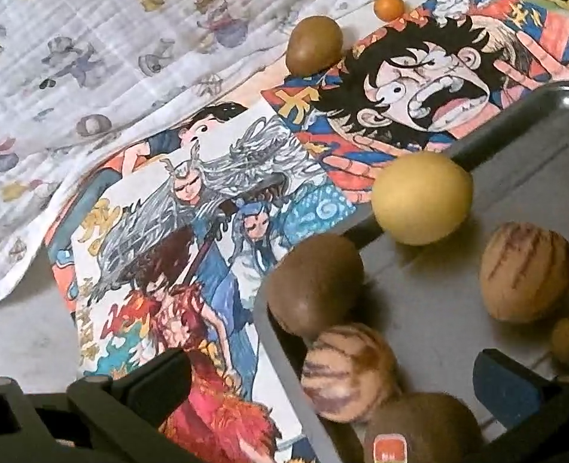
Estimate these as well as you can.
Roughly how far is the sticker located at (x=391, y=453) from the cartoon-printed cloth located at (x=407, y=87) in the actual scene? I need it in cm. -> Approximately 30.8 centimeters.
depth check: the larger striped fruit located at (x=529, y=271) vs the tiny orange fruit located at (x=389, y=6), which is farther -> Farther: the tiny orange fruit
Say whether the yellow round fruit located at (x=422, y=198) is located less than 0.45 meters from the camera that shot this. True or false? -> True.
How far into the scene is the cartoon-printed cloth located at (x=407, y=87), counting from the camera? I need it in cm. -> The camera is 37.0 centimeters from the cartoon-printed cloth located at (x=407, y=87).
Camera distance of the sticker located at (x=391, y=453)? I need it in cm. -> Around 16.9 centimeters.
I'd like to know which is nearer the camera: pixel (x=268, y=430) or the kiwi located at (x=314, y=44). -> It looks like pixel (x=268, y=430) is nearer.
